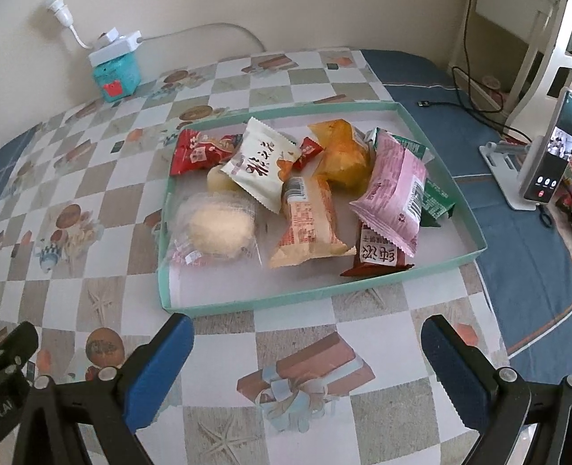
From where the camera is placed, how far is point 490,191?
275 millimetres

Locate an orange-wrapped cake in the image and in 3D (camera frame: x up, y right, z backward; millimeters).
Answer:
(309, 224), at (6, 18, -210)

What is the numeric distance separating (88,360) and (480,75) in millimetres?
899

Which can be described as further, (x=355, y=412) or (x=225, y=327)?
(x=225, y=327)

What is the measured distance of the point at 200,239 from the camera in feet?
0.691

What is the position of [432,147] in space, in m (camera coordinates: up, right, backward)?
(0.100, 0.167, -0.273)

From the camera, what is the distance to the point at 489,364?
0.197 feet

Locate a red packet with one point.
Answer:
(198, 153)

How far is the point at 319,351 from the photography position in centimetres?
20.0

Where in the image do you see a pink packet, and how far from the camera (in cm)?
(394, 193), 18.9 cm

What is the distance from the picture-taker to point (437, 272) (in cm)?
22.6

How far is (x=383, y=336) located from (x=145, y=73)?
644mm

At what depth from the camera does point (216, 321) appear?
0.218 metres

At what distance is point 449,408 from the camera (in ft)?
0.516

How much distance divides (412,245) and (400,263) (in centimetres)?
1.9

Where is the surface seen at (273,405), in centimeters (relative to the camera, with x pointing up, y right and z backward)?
(-12.9, -1.2, -17.6)

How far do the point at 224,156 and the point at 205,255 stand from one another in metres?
0.110

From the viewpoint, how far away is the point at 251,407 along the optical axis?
17.6 cm

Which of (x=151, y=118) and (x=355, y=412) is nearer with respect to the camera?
(x=355, y=412)

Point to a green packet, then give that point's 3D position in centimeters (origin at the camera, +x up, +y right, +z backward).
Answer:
[437, 200], at (3.2, 14.5, -23.6)

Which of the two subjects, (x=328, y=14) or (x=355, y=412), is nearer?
(x=355, y=412)

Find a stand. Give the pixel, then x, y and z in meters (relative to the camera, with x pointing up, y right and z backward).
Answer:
(515, 188), at (0.062, 0.311, -0.273)

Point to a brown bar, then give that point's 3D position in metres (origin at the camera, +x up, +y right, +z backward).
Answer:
[379, 258], at (-0.021, 0.074, -0.210)
